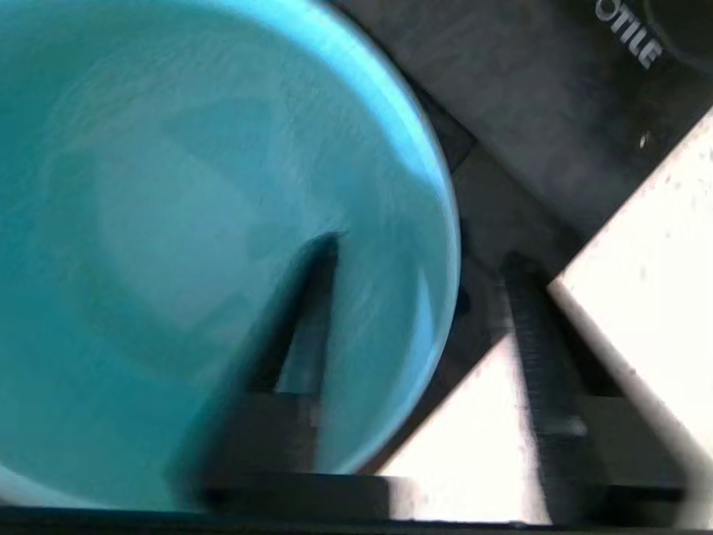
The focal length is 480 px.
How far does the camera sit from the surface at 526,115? Around 5.8 inches.
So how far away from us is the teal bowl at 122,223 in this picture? Around 6.1 inches.
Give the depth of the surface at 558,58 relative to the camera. Around 5.7 inches.
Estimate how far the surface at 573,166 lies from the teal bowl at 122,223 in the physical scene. Around 5.7 inches.
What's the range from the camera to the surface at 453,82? Around 5.7 inches.
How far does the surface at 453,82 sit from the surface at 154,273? Around 4.4 inches.
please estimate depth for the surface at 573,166 Around 6.0 inches.
